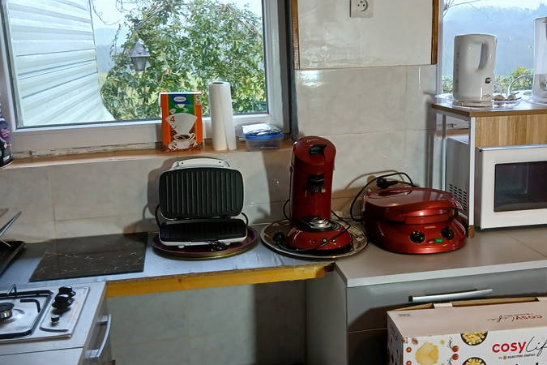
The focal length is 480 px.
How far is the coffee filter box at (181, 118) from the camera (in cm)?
176.3
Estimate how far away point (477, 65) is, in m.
1.55
